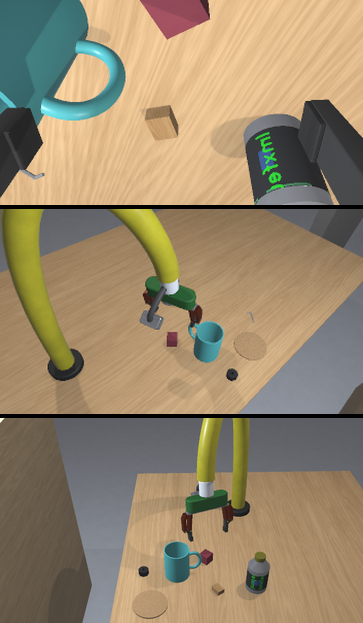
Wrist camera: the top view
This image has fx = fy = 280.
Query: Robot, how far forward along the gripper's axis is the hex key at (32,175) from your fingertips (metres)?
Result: 0.146 metres.
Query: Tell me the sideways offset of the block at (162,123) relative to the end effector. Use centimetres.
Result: 1.8 centimetres to the left.
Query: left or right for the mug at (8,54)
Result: Left.
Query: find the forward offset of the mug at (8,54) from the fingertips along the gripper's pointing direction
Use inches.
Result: 1.2 inches.
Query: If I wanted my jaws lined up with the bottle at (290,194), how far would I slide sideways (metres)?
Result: 0.082 metres to the right.
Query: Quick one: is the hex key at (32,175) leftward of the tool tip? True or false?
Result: True.
